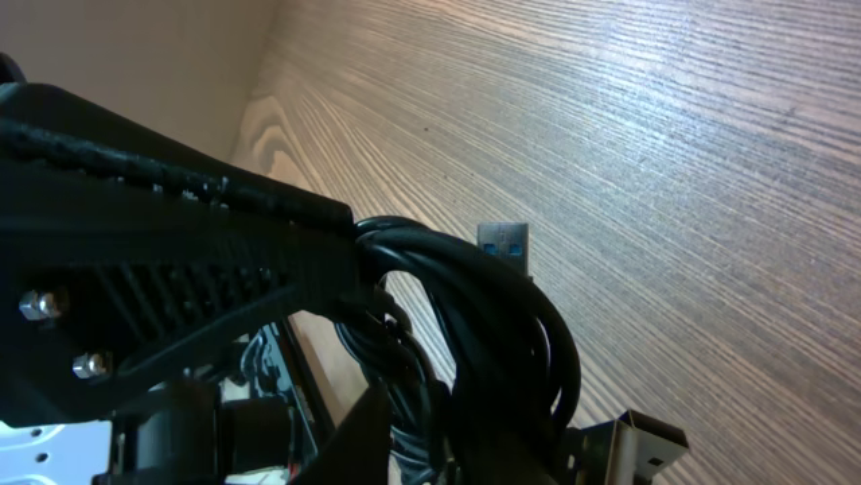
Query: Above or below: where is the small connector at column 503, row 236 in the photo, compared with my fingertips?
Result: Above
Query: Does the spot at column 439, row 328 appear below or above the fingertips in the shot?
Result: Above
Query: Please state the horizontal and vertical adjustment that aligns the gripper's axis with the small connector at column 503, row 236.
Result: Right 1.8 centimeters, then up 3.1 centimeters
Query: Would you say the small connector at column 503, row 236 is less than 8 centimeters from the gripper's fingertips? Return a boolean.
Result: True
